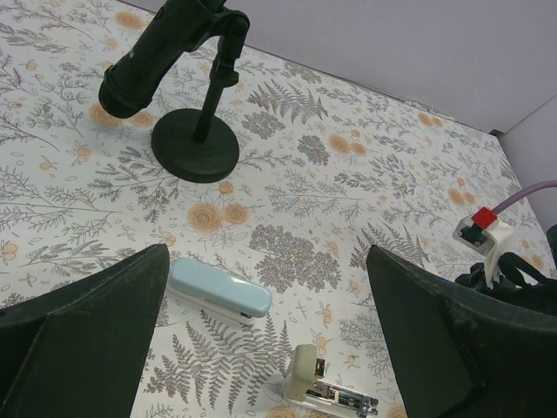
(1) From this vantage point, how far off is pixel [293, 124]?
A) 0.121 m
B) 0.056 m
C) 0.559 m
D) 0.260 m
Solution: C
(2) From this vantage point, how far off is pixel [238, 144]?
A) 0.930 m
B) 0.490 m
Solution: B
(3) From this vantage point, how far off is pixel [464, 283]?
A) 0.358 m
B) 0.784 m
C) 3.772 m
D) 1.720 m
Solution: A
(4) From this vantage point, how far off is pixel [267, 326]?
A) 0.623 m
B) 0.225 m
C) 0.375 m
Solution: C
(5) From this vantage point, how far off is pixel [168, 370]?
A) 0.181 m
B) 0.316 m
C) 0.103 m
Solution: B
